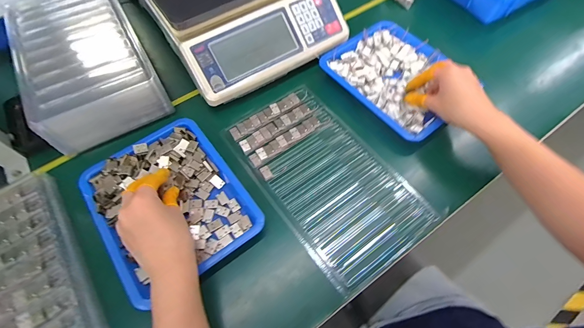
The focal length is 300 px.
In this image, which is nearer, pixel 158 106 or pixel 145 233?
pixel 145 233

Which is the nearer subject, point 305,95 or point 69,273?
point 69,273

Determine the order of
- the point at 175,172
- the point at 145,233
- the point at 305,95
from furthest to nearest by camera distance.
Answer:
the point at 305,95 > the point at 175,172 > the point at 145,233

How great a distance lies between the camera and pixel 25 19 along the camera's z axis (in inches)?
19.80

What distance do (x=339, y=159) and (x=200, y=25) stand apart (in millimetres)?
285

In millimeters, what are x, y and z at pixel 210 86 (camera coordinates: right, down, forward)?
(-124, -118, 464)

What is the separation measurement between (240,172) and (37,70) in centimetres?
32.8

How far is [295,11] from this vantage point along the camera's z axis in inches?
19.67

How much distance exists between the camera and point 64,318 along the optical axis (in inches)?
13.13

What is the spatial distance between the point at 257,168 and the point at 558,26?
0.700m

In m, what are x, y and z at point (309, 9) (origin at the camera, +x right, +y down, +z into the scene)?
(0.029, -0.258, 0.506)

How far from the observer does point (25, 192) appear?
1.333ft

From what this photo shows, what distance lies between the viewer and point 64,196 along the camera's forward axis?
1.371ft

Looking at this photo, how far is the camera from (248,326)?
34.6cm

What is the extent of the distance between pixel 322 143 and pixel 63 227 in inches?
14.21

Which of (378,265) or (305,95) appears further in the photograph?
(305,95)

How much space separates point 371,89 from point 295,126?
139mm

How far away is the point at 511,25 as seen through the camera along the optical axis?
0.629m

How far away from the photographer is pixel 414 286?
521mm

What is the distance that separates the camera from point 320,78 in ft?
1.705

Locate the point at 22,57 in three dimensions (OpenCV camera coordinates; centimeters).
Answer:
(-39.7, -15.8, 44.7)

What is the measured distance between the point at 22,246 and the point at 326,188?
15.14 inches

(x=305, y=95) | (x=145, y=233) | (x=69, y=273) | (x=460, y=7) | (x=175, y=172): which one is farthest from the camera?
(x=460, y=7)
